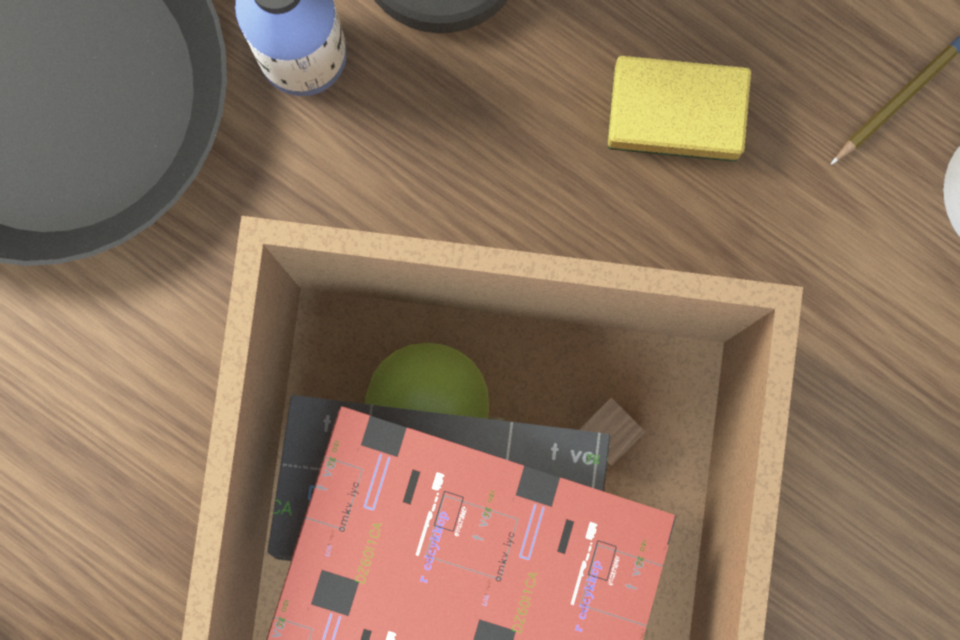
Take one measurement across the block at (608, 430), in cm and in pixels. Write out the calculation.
True span ≈ 3.0 cm
Opposite edges: (593, 415), (627, 449)
Apparent span = √((627 − 593)² + (449 − 415)²) = 48 px
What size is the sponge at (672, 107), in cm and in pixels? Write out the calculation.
True span ≈ 8.6 cm
Opposite edges: (611, 102), (746, 115)
Apparent span = √((746 − 611)² + (115 − 102)²) = 136 px
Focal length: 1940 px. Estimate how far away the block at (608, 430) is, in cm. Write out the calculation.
Depth = focal length × true span ÷ apparent span = 1940 × 3.0 ÷ 48 = 121.2 cm
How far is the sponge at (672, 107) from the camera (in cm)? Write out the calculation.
Depth = focal length × true span ÷ apparent span = 1940 × 8.6 ÷ 136 = 122.7 cm
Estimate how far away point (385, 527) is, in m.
1.064
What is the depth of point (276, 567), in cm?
122.6
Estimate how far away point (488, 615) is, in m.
1.066
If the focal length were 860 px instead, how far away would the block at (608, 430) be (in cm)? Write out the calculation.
Depth = focal length × true span ÷ apparent span = 860 × 3.0 ÷ 48 = 53.8 cm
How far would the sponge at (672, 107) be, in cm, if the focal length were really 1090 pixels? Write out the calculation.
Depth = focal length × true span ÷ apparent span = 1090 × 8.6 ÷ 136 = 68.9 cm
